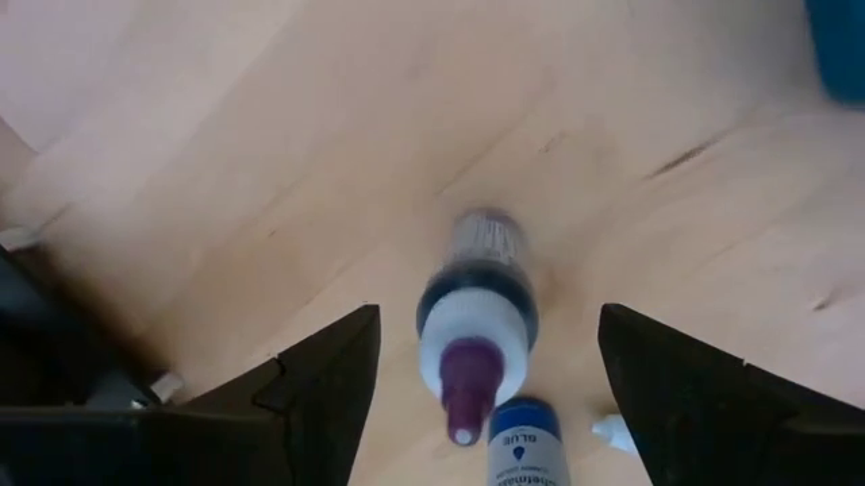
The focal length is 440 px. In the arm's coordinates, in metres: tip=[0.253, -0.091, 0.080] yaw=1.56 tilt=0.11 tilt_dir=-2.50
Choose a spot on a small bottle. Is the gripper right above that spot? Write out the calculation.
Small bottle: at (527, 459)
Spot straight below the gripper: (477, 324)
Offset right in the image ≈ 0.024 m
Offset up in the image ≈ -0.085 m
Image right, in the arm's axes = (cos(yaw), sin(yaw)) = (cos(1.56), sin(1.56)) = (0.011, 1.000)
Image up, in the arm's axes = (-sin(yaw), cos(yaw)) = (-1.000, 0.011)
Move = offset right × image right + offset up × image up = 0.024 × (0.011, 1.000) + (-0.085) × (-1.000, 0.011) = (0.085, 0.023) m
Target = tip + move = (0.253, -0.091) + (0.085, 0.023) = (0.338, -0.068) m
Length of the move = √(0.085² + 0.023²) = 0.088 m
Lined up (within 0.02 m)? 0.088 ≥ 0.02, so no
